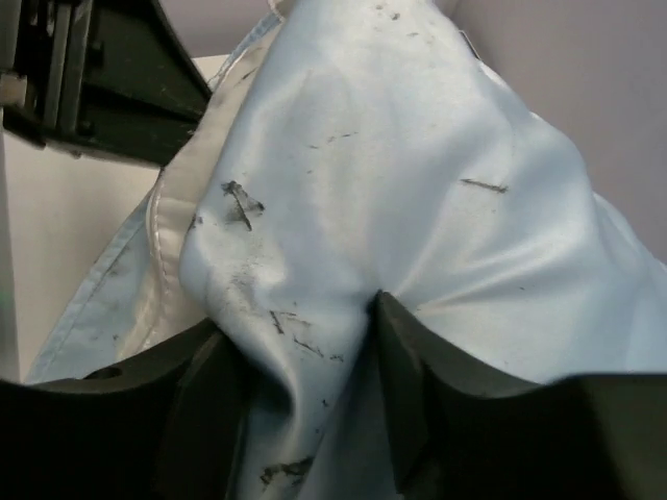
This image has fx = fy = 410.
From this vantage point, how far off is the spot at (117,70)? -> About 0.157 m.
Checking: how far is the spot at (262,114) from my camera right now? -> It's about 0.124 m away.
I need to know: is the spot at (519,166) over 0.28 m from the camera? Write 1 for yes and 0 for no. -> 0
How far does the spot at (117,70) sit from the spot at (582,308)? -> ~0.199 m
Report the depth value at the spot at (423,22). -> Its depth is about 0.157 m.
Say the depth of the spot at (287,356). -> 0.103 m or so.
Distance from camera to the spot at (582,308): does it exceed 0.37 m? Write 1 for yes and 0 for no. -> 0
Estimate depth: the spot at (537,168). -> It's about 0.158 m away.
